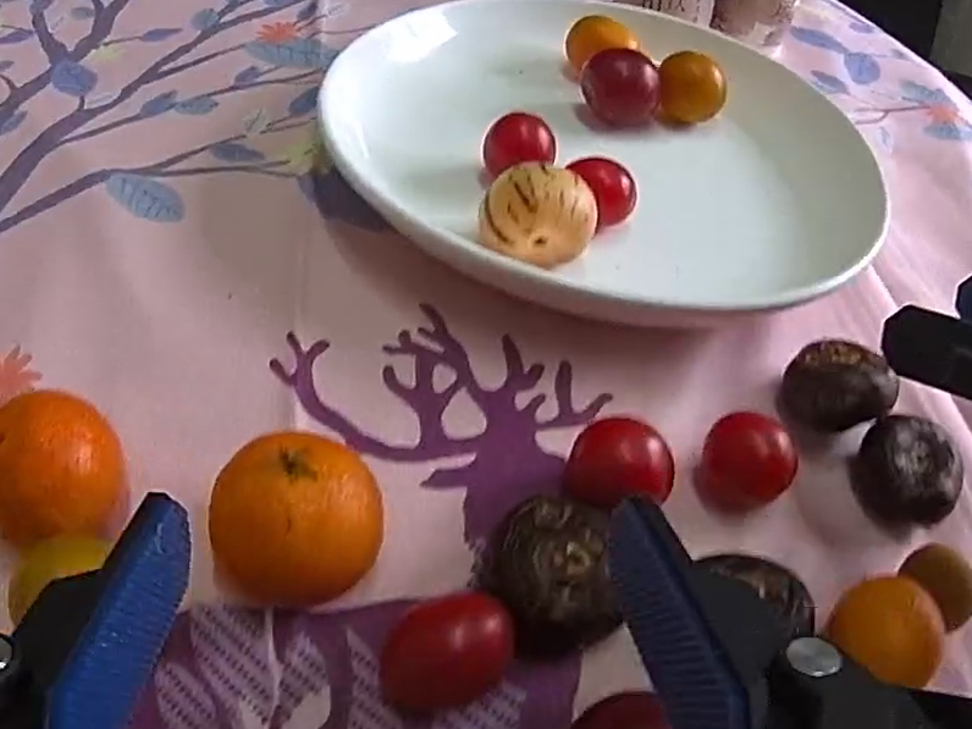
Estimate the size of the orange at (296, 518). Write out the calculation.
Real size ≈ 4.3 cm
Endpoints: (208, 518), (382, 518)
Apparent size = 382 − 208 = 174 px
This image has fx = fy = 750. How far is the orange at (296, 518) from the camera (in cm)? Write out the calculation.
Distance = focal length × real size ÷ apparent size = 750 × 4.3 ÷ 174 = 18.5 cm
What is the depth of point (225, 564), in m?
0.17
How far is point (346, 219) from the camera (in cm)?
30.1
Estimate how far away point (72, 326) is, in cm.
25.4
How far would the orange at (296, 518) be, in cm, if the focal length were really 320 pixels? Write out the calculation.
Distance = focal length × real size ÷ apparent size = 320 × 4.3 ÷ 174 = 7.9 cm
